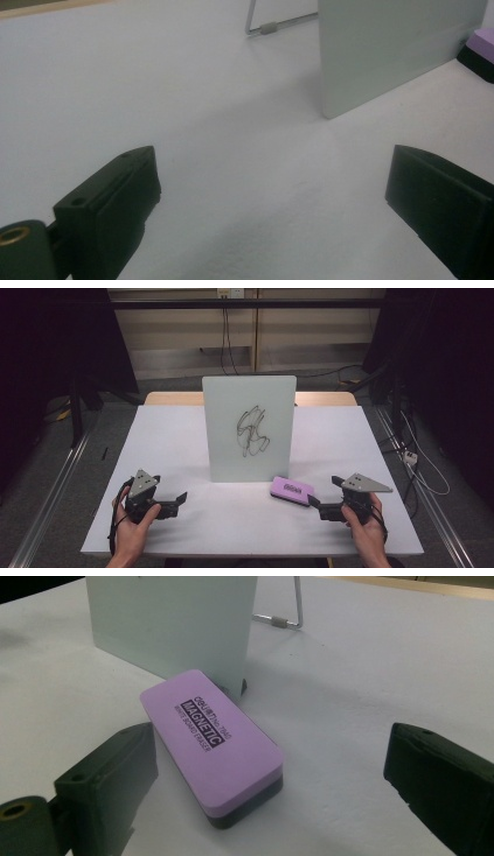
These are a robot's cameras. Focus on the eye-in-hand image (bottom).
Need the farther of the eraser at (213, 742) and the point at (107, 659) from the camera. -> From the camera's viewpoint, the farther of the eraser at (213, 742) and the point at (107, 659) is the point at (107, 659).
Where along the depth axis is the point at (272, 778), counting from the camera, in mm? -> In camera coordinates, the point at (272, 778) has a depth of 133 mm.
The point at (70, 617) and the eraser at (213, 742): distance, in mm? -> Straight-line distance, the point at (70, 617) to the eraser at (213, 742): 358 mm.
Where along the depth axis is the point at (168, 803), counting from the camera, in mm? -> The camera is separated from the point at (168, 803) by 153 mm.
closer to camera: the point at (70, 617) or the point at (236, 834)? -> Between the point at (70, 617) and the point at (236, 834), the lens is nearest to the point at (236, 834).
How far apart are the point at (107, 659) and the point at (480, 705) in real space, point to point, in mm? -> From the point at (107, 659) to the point at (480, 705) it is 339 mm.
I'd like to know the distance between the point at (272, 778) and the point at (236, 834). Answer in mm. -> The 3D distance between the point at (272, 778) and the point at (236, 834) comes to 37 mm.
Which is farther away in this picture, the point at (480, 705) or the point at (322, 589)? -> In this photo, of the point at (480, 705) and the point at (322, 589), the more distant one is the point at (322, 589).
